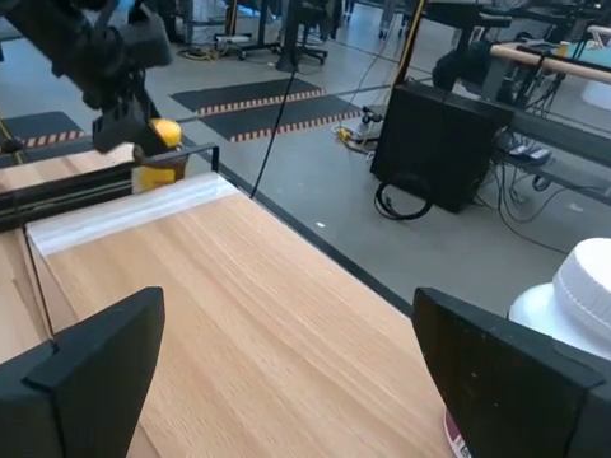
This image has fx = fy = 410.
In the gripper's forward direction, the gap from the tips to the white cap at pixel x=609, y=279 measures 4.2 centimeters.
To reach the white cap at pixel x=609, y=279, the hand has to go right.
